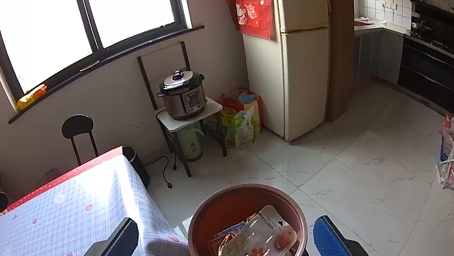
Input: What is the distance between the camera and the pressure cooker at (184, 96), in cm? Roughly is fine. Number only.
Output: 124
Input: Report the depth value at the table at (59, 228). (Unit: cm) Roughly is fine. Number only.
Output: 47
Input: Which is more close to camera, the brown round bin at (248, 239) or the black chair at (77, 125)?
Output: brown round bin
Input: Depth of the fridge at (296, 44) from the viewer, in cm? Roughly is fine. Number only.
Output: 119
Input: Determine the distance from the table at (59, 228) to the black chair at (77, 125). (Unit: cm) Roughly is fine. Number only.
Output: 73
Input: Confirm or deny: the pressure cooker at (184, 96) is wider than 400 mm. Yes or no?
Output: no
